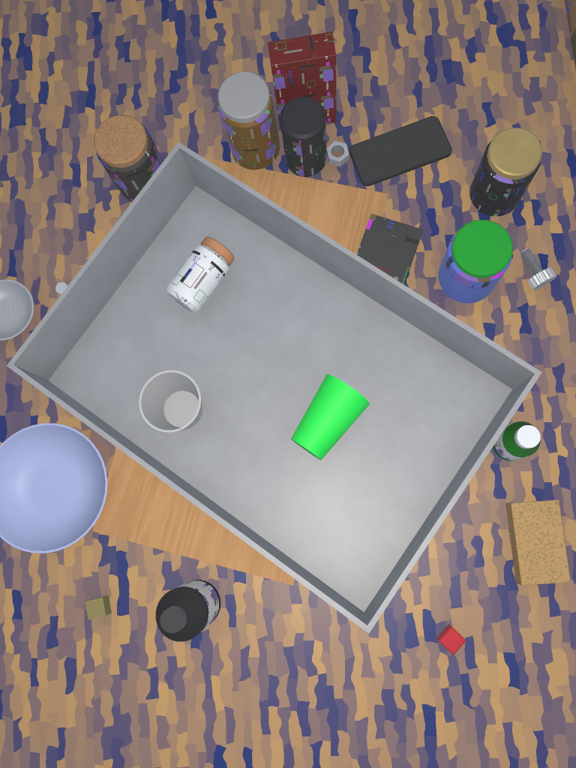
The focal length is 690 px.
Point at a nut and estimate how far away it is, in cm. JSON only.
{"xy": [334, 148], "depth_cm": 109.5}
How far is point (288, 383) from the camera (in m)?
1.04
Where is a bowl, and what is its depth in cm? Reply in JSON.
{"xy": [49, 487], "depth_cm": 103.4}
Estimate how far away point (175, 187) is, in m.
1.05
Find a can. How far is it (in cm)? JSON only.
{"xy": [304, 136], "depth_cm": 98.2}
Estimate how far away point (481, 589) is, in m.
0.97
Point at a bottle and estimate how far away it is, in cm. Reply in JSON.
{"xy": [517, 441], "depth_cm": 90.1}
